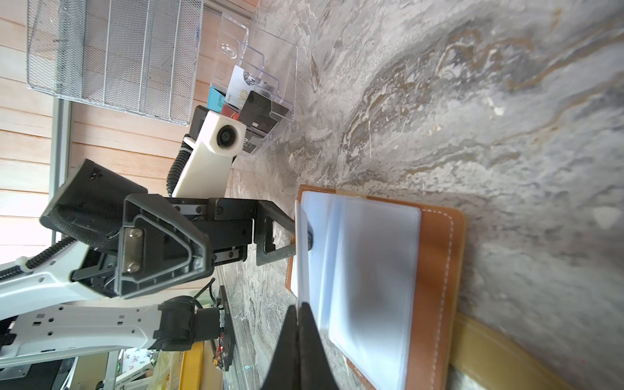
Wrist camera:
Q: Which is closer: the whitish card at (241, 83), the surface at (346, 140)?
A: The surface at (346, 140)
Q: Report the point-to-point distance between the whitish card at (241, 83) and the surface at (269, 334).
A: 31.1 centimeters
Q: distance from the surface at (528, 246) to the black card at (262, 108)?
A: 28.9 centimeters
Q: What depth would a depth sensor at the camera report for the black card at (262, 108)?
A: 30.3 centimeters
